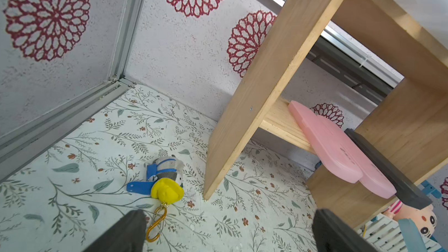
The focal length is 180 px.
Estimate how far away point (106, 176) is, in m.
0.326
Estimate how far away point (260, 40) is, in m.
0.604
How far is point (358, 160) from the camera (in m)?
0.368
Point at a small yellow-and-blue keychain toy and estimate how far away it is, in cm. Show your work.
Location: (162, 186)
Opposite edges: (132, 181), (170, 204)
Span in pixels = √((170 - 132)² + (204 - 181)²) = 44 px
Physical span ≈ 7.7 cm
Depth = focal length · physical span / span in pixels = 180 · 7.7 / 44 = 31.5 cm
